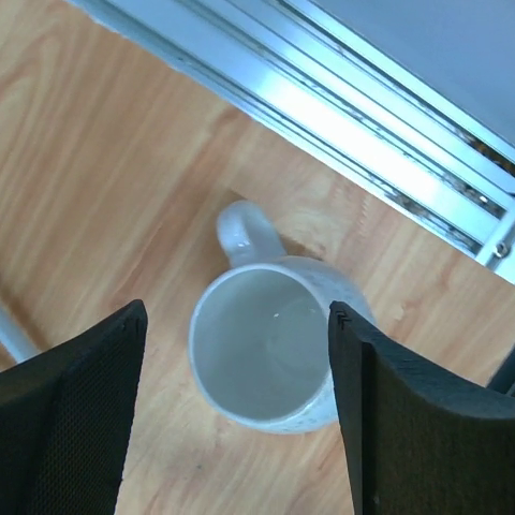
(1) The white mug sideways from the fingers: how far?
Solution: right by 0.3 inches
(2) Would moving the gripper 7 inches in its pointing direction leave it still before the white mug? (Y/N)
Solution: N
